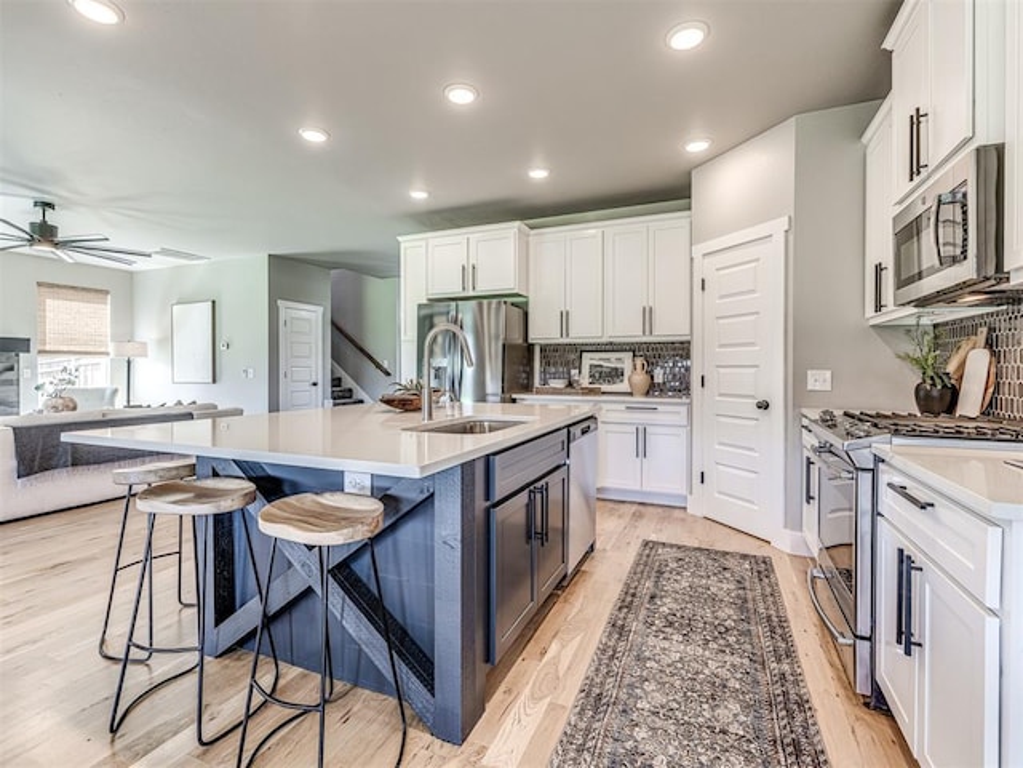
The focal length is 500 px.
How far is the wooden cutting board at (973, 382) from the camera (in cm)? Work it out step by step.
Edge pixels: (981, 348), (966, 417)
True span ≈ 31.3 cm
Apparent span = √((981 − 966)² + (417 − 348)²) = 71 px
Distance from the camera = focal length × true span ÷ apparent span = 500 × 31.3 ÷ 71 = 220.4 cm
